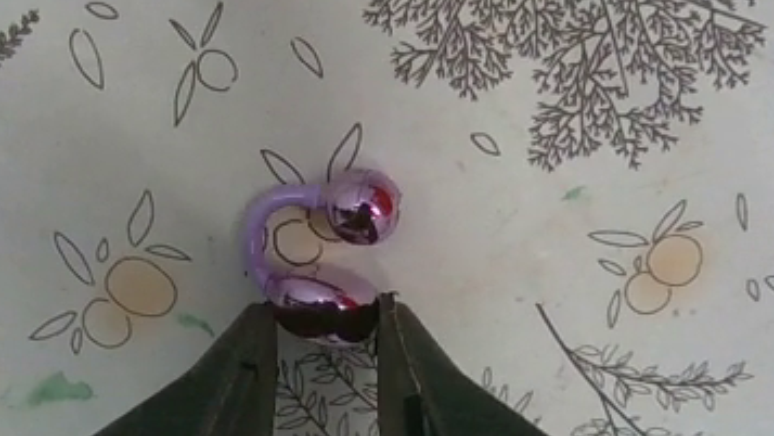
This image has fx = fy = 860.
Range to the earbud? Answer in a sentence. Relative to the camera, the earbud sits at a depth of 15.0 cm.
